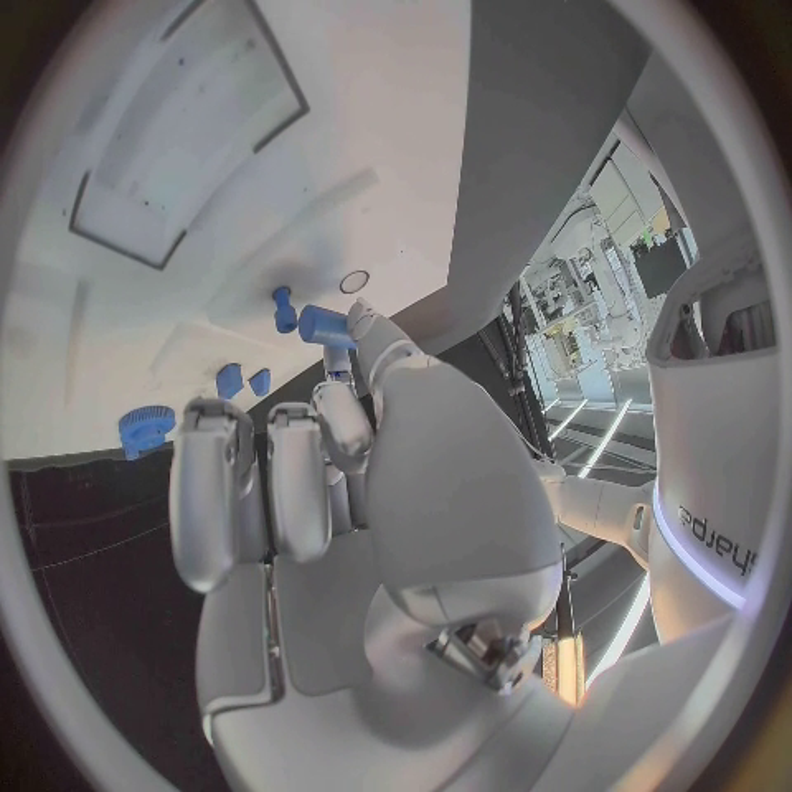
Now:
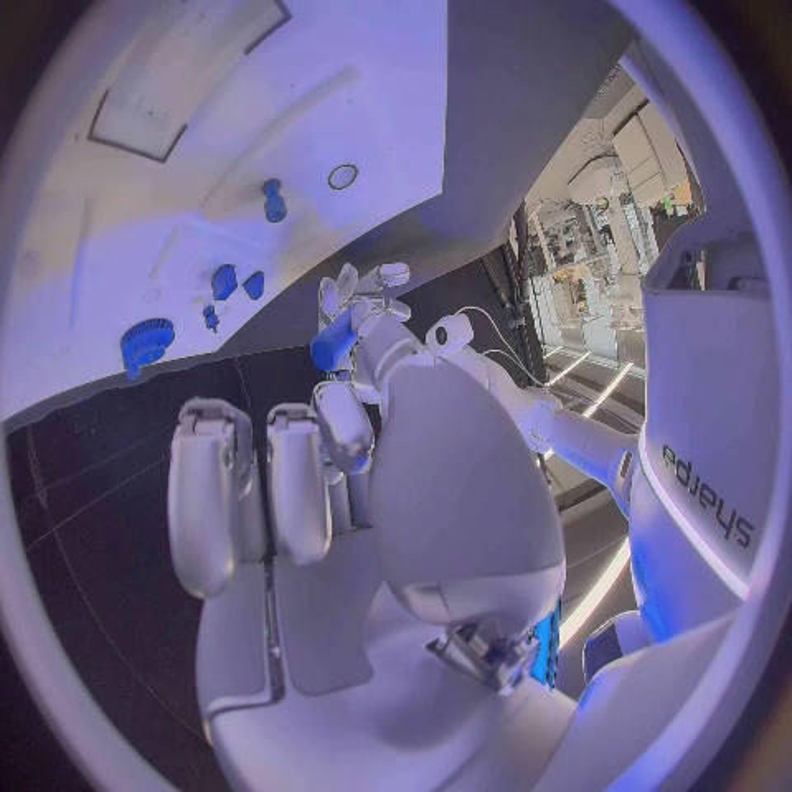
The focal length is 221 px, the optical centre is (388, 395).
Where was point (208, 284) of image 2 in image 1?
[212, 380]
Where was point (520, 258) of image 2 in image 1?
[516, 328]
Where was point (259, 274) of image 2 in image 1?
[266, 371]
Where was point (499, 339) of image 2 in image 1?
hidden
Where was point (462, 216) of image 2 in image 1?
[464, 301]
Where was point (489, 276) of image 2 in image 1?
[487, 348]
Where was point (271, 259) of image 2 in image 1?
[278, 357]
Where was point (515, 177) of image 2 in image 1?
[514, 258]
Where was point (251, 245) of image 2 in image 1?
[258, 345]
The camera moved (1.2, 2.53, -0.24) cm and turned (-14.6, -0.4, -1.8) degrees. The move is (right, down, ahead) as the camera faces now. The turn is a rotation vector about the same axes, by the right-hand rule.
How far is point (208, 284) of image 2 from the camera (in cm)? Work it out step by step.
In image 1: (212, 380)
Lens distortion: too large to triangulate
Depth by eye ≈ 14.8 cm
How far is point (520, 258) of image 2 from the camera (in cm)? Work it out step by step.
In image 1: (516, 328)
Lens distortion: too large to triangulate
Depth by eye ≈ 50.7 cm
